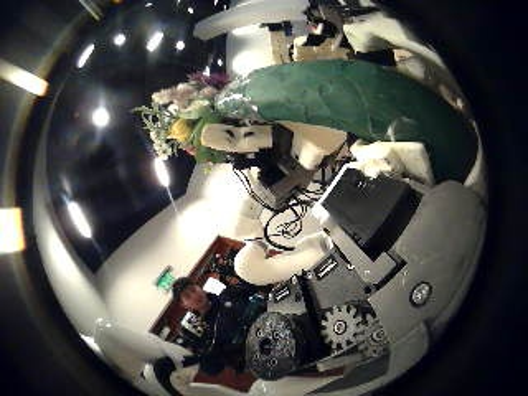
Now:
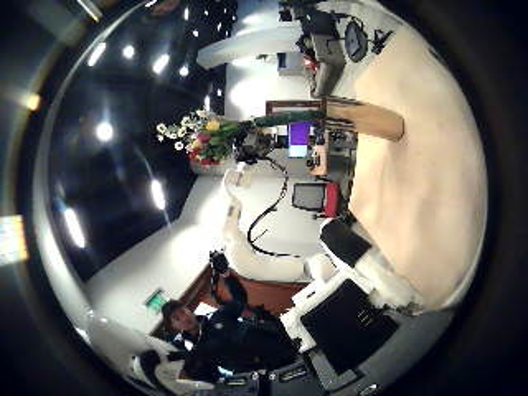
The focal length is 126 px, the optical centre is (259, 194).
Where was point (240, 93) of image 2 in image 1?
[242, 61]
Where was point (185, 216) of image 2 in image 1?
[190, 192]
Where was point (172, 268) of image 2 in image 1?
[180, 244]
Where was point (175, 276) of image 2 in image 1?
[183, 253]
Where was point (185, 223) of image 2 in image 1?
[191, 199]
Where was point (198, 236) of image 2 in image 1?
[205, 210]
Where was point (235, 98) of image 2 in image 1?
[236, 66]
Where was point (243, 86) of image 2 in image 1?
[245, 54]
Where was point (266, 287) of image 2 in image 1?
hidden
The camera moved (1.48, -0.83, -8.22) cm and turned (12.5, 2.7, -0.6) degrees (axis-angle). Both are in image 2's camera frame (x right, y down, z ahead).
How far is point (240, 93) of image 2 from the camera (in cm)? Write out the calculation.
Same point in image 1: (242, 61)
Lens distortion: too large to triangulate
Estimated depth ≈ 371.9 cm
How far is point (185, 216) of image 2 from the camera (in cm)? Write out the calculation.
Same point in image 1: (190, 192)
Lens distortion: too large to triangulate
Estimated depth ≈ 296.9 cm
